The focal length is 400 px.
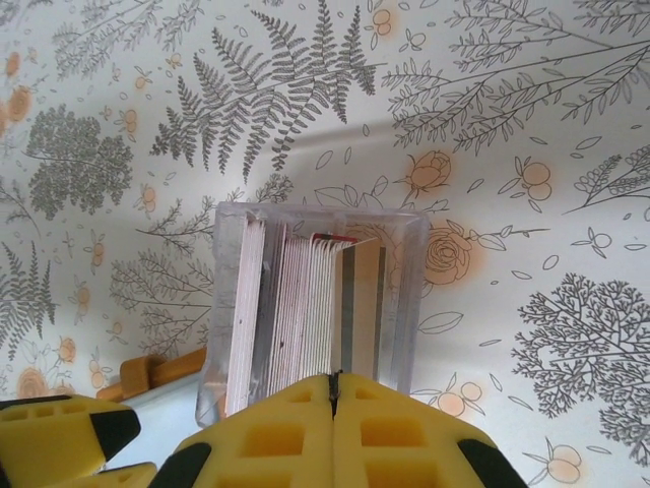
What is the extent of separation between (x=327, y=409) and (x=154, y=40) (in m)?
0.283

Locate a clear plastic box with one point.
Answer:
(406, 295)

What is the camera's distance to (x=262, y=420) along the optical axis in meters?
0.070

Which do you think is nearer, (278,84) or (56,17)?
(278,84)

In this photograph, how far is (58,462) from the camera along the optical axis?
0.188m

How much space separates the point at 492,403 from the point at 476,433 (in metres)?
0.122

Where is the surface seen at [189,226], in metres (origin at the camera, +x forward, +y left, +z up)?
(0.247, 0.086, 0.011)

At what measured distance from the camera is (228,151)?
237mm

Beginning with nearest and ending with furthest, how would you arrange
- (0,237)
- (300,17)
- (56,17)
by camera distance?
1. (300,17)
2. (56,17)
3. (0,237)

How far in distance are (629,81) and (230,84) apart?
0.654 feet

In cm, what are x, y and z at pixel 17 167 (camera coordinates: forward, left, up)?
(33.1, 26.2, 6.4)

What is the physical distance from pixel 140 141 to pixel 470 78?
0.698ft

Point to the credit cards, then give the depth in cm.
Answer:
(305, 305), 13.3 cm

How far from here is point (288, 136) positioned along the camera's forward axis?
21.9cm

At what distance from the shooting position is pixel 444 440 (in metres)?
0.062

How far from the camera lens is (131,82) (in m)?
0.275

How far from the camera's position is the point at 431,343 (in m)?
0.182

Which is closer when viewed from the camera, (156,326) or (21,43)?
(156,326)

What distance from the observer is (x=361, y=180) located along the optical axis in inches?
7.89
